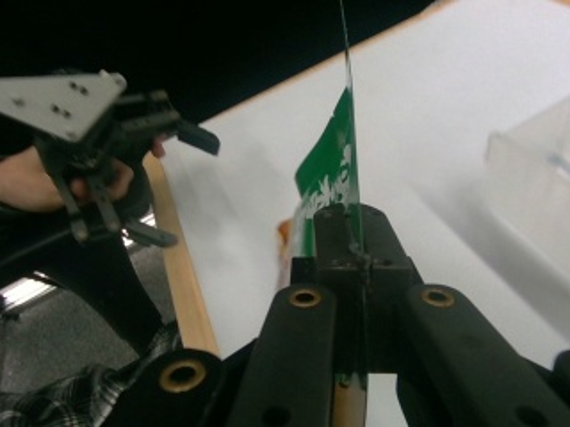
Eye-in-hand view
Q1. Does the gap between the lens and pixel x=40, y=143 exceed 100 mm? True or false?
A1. True

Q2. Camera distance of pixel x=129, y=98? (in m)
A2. Estimated at 0.341 m.

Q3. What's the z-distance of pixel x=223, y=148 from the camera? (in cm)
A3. Its depth is about 44.9 cm.

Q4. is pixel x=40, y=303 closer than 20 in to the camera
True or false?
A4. False

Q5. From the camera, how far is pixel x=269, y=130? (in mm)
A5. It's roughly 442 mm from the lens.

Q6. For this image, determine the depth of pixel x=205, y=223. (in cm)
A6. The camera is 38.7 cm from pixel x=205, y=223.

